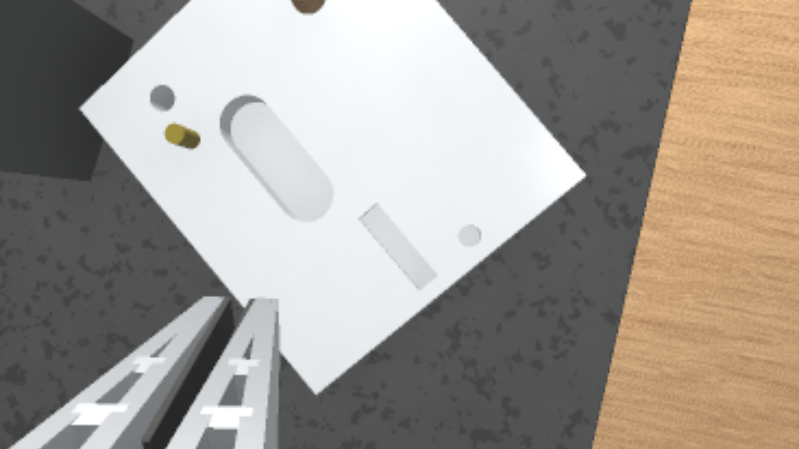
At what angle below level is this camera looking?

88°

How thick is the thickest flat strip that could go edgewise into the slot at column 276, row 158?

2.7 centimetres

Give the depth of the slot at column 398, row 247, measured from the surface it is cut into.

0.6 centimetres

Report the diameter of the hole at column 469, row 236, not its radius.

1.0 centimetres

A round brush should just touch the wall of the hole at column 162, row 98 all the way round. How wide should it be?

1.3 centimetres

